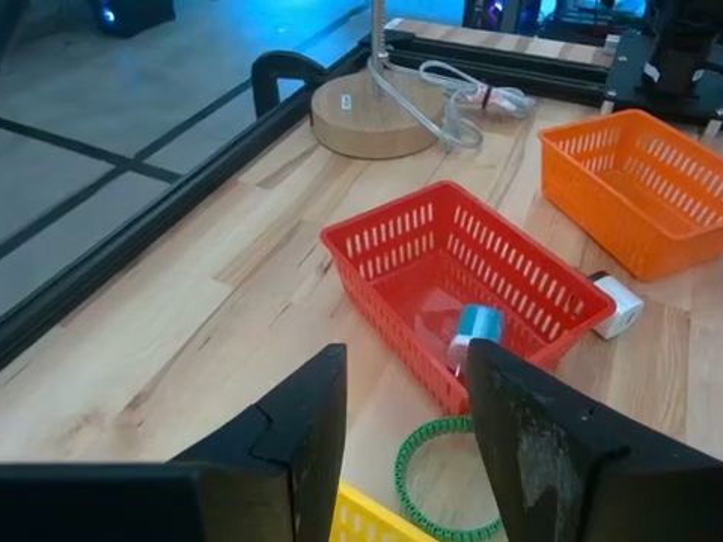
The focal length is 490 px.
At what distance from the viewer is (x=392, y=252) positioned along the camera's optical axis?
364 millimetres

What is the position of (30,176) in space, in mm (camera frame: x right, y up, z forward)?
(-1406, 401, 2078)

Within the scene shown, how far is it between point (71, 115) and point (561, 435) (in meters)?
2.965

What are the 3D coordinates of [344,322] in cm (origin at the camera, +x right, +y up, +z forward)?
(-1.2, -3.6, 34.1)

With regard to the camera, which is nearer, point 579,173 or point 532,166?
point 579,173

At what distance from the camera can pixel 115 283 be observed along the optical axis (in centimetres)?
37.6

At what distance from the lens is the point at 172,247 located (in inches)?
15.86

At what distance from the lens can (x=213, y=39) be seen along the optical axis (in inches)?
125.77

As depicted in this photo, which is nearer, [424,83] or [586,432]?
[586,432]

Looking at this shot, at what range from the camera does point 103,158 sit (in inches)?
85.52

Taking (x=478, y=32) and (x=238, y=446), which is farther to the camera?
(x=478, y=32)

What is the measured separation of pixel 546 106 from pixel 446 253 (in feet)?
0.961

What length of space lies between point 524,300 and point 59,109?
2919 millimetres

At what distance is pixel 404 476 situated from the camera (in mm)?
259

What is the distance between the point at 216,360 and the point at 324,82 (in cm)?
38.1

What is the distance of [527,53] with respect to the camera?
0.657 meters

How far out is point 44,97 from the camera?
265.9 centimetres

